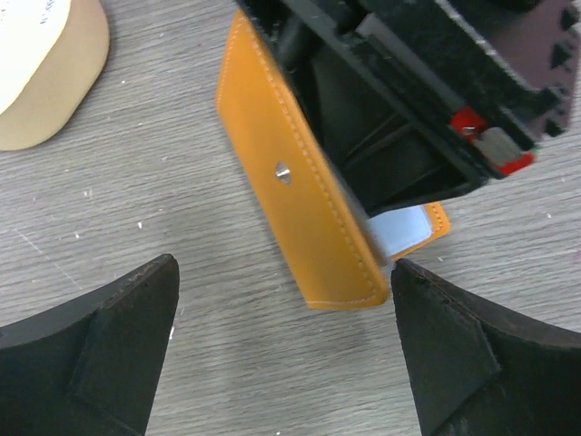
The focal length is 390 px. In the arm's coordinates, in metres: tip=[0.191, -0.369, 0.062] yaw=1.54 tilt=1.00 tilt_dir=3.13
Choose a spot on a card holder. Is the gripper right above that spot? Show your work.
Card holder: at (334, 262)
Spot straight below the gripper: (286, 268)
Gap right in the picture ≈ 0.019 m
Gap up in the picture ≈ 0.001 m
Picture right, in the arm's axes = (cos(yaw), sin(yaw)) = (cos(1.54), sin(1.54)) = (0.031, 1.000)
Picture up, in the arm's axes = (-sin(yaw), cos(yaw)) = (-1.000, 0.031)
Move = gap right * picture right + gap up * picture up = 0.019 * (0.031, 1.000) + 0.001 * (-1.000, 0.031) = (0.000, 0.019) m
Goal = tip + move = (0.191, -0.369) + (0.000, 0.019) = (0.191, -0.350) m
Length of the move = sqrt(0.000^2 + 0.019^2) = 0.019 m
Lined up (within 0.02 m)? 0.019 < 0.02, so yes
